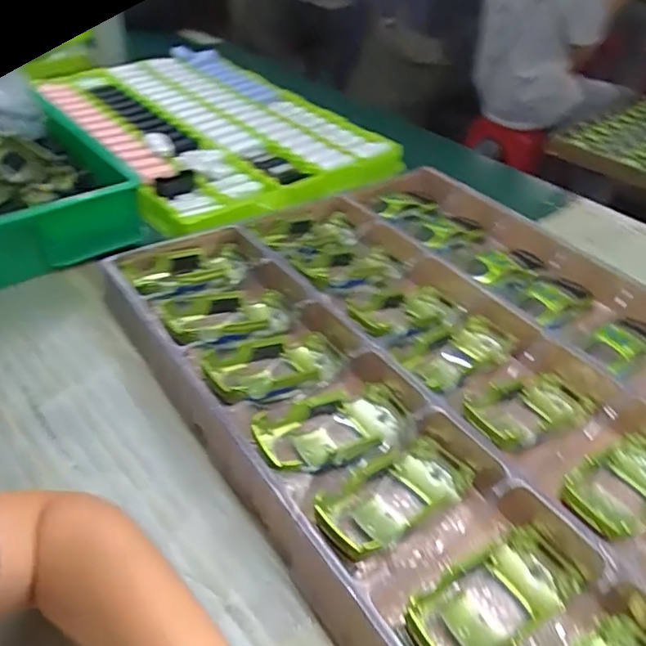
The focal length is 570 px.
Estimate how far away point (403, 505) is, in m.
0.388
